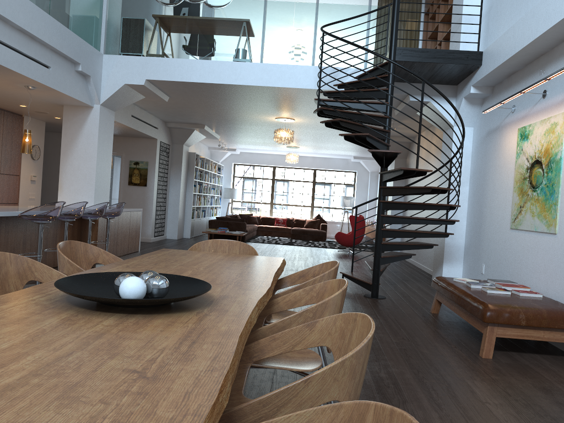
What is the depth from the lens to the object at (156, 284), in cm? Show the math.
Edges: (157, 274), (157, 298)
Actual size across the view: about 9.3 cm
Apparent size = 298 - 274 = 24 px
Focal length: about 490 px
Depth = focal length * actual size / apparent size = 490 * 9.3 / 24 = 189.9 cm
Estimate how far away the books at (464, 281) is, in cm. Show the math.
Edges: (453, 280), (479, 281)
Actual size across the view: about 29.0 cm
Apparent size = sqrt((479 - 453)^2 + (281 - 280)^2) = 26 px
Depth = focal length * actual size / apparent size = 490 * 29.0 / 26 = 546.5 cm
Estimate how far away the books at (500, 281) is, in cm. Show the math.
Edges: (487, 281), (517, 283)
Actual size across the view: about 33.6 cm
Apparent size = sqrt((517 - 487)^2 + (283 - 281)^2) = 30 px
Depth = focal length * actual size / apparent size = 490 * 33.6 / 30 = 548.8 cm
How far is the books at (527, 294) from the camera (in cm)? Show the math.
Edges: (511, 292), (542, 294)
Actual size across the view: about 30.1 cm
Apparent size = sqrt((542 - 511)^2 + (294 - 292)^2) = 31 px
Depth = focal length * actual size / apparent size = 490 * 30.1 / 31 = 475.8 cm
